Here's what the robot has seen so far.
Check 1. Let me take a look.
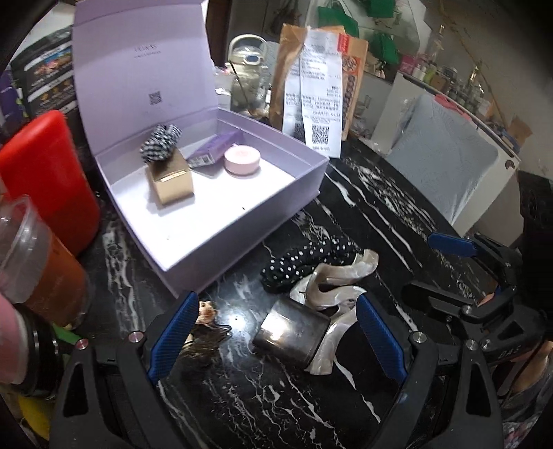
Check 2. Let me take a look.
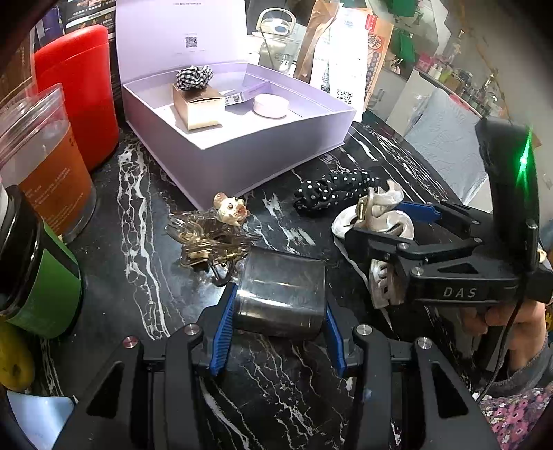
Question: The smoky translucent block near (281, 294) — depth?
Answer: 0.097 metres

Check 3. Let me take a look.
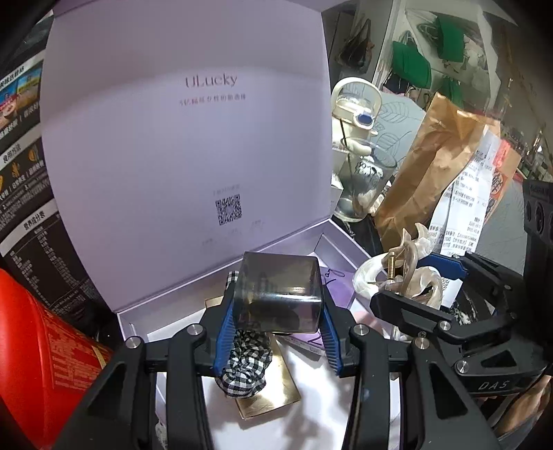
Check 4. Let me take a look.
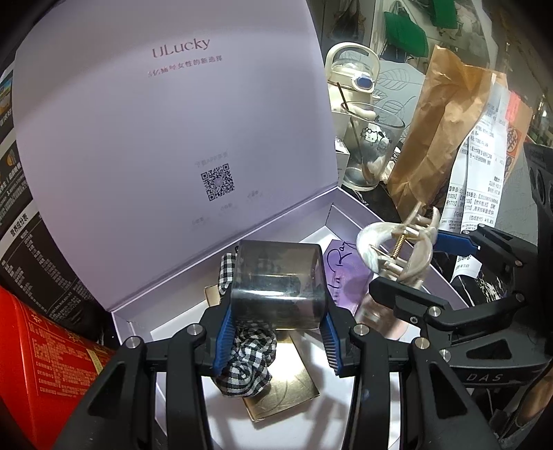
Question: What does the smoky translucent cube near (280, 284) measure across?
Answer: 0.046 metres

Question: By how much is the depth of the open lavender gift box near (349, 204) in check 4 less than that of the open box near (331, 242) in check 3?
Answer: 0.038 metres

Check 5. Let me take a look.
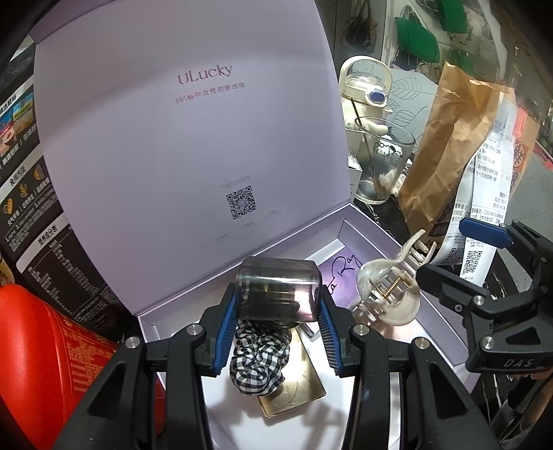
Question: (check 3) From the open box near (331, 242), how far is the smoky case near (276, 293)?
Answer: 0.147 metres

